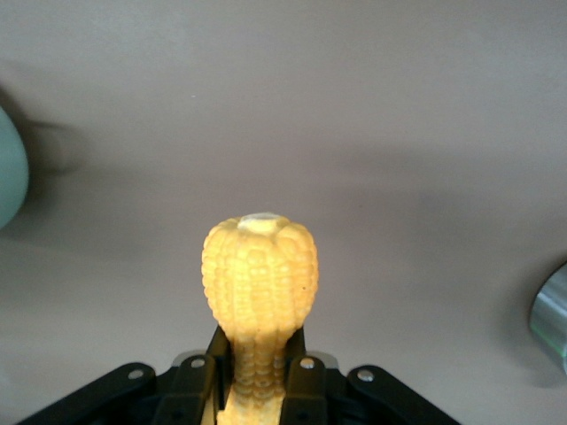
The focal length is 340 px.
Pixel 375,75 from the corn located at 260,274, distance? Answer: 38.1 cm
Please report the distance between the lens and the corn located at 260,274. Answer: 12.6 cm
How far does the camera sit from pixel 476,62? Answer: 42.1 cm
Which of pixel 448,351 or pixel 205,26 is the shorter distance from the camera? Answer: pixel 205,26
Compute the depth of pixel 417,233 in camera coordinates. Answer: 50.4 cm
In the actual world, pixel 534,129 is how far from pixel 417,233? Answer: 20.2 cm
